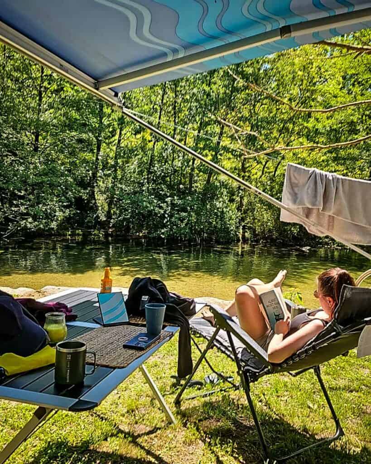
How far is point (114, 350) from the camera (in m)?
1.641
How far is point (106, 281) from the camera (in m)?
2.199
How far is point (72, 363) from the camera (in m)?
1.248
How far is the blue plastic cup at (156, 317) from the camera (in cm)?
177.9
